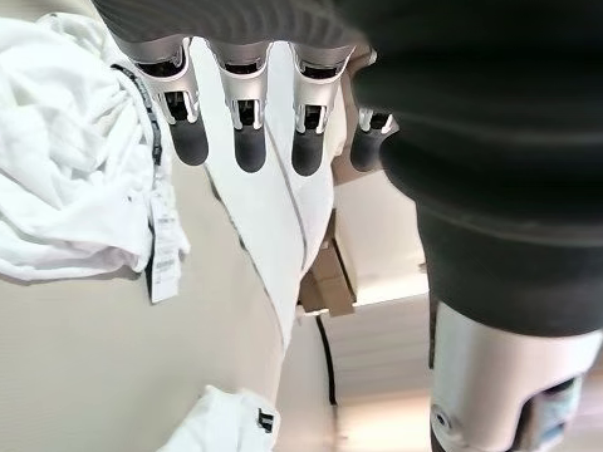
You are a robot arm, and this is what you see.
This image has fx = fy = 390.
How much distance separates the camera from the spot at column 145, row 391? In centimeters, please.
31.9
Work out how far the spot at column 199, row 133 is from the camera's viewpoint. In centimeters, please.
15.1
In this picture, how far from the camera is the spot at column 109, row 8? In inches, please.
3.2
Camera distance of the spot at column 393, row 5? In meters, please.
0.054
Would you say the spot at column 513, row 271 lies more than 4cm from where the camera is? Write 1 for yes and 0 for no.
1
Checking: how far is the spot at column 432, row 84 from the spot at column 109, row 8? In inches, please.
2.7
